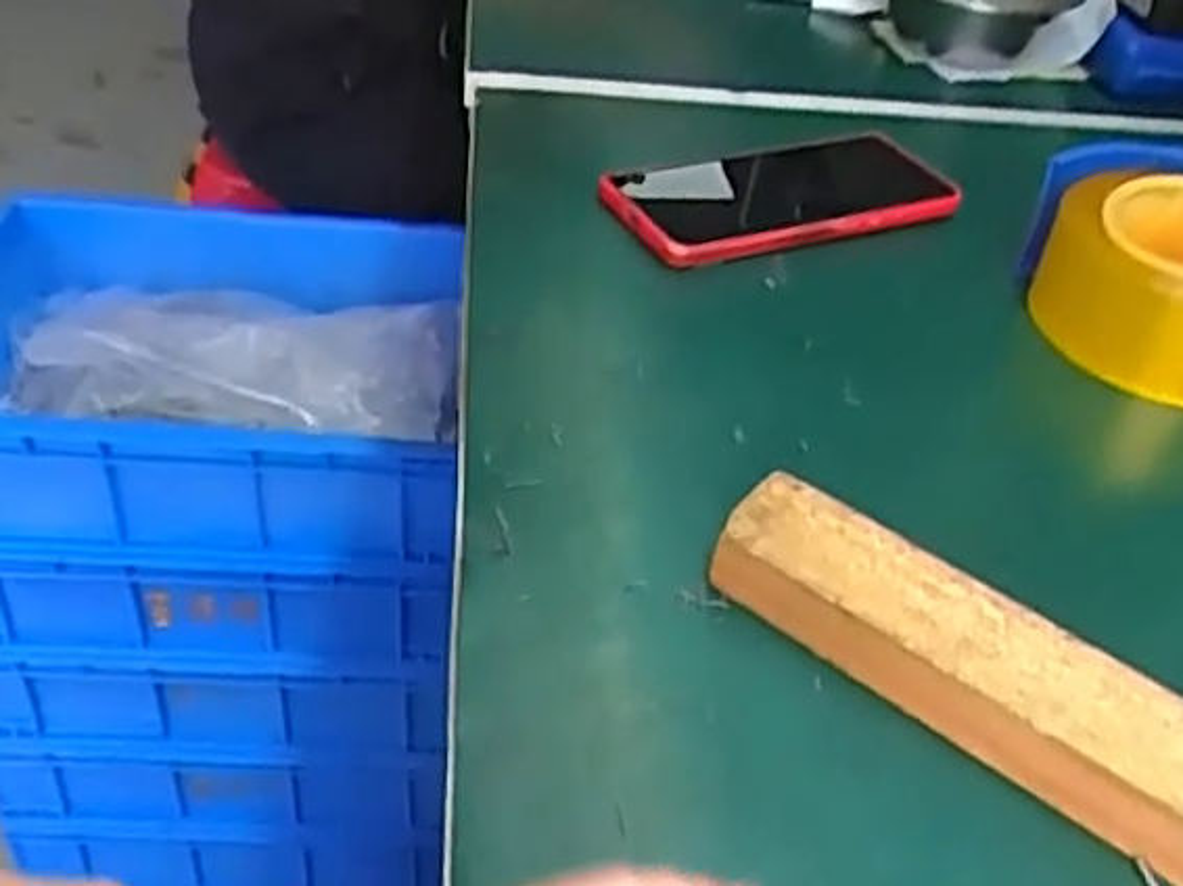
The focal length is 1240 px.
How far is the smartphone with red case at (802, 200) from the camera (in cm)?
58.0
